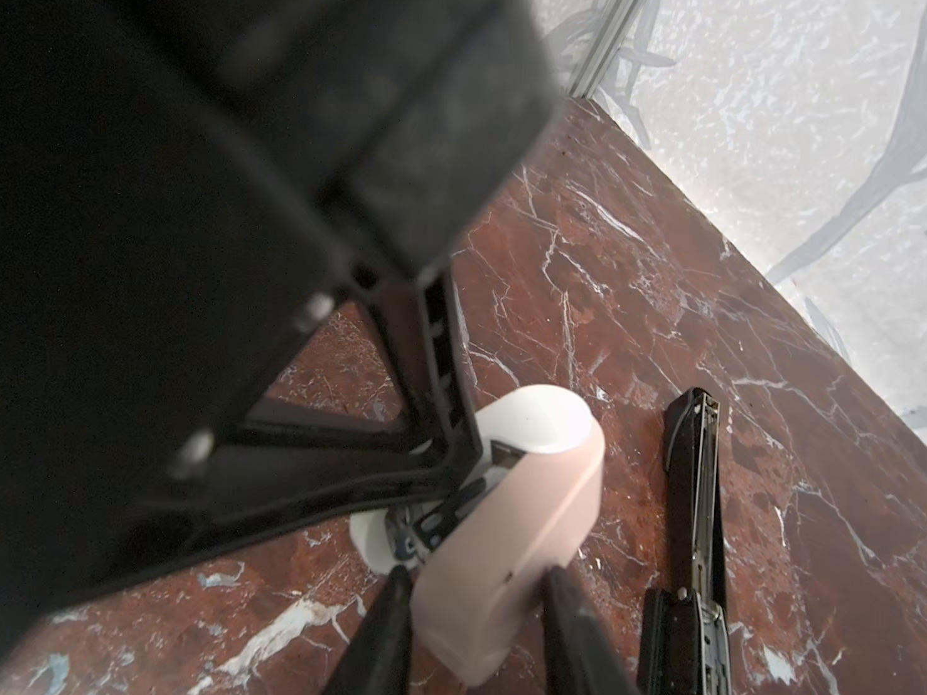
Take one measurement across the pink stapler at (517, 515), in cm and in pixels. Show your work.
True size ≈ 5.8 cm
Endpoints: (411, 606), (604, 442)
Size in pixels = √((604 − 411)² + (606 − 442)²) = 253 px
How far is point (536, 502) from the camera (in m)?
0.093
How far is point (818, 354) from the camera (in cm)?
46.6
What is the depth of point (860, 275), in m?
0.487
